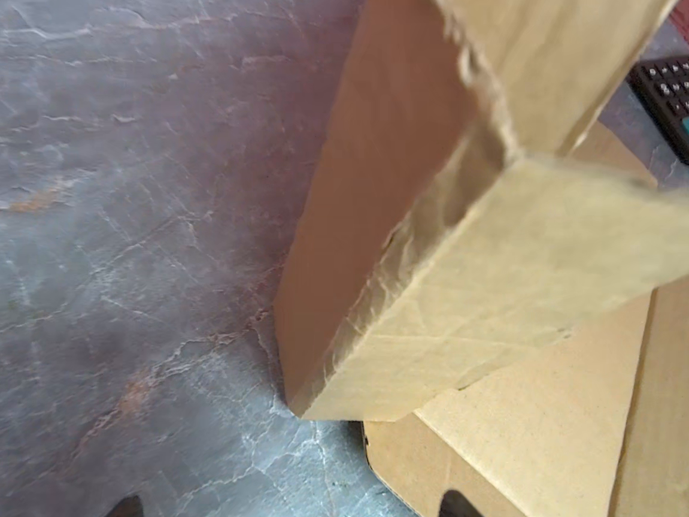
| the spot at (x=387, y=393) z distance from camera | 15.2 centimeters |
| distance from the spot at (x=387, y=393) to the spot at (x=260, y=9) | 27.4 centimeters |
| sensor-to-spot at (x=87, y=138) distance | 20.2 centimeters |
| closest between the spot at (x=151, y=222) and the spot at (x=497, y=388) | The spot at (x=151, y=222) |
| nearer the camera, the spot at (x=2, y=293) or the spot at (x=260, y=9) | The spot at (x=2, y=293) |
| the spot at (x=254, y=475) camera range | 17.0 centimeters |
